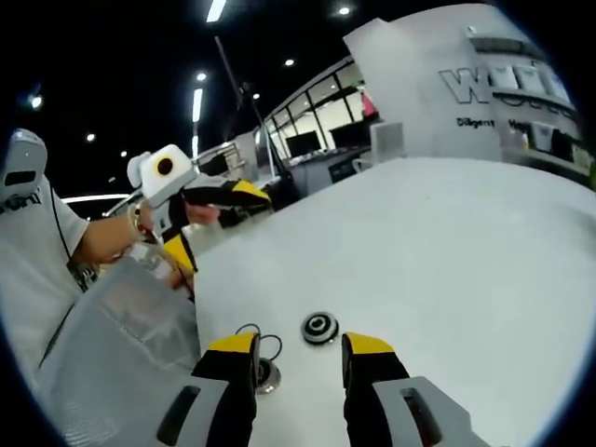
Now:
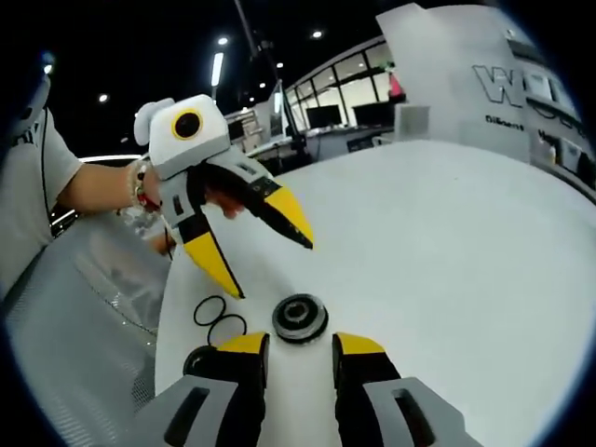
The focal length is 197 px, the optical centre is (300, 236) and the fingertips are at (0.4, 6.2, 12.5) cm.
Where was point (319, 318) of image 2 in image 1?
[334, 325]
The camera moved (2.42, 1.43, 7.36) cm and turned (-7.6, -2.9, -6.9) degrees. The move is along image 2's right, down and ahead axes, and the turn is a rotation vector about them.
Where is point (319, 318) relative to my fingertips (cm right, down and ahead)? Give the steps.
Same point in image 1: (334, 325)
Lens distortion: too large to triangulate
Depth by eye ≈ 13.3 cm
Right of the camera ≈ 1.4 cm
Down from the camera ≈ 6.0 cm
Offset = (right, down, depth) - fingertips = (1.4, 6.0, 13.3) - (0.4, 6.2, 12.5) = (1.0, -0.2, 0.8) cm
Between the fingers? maybe
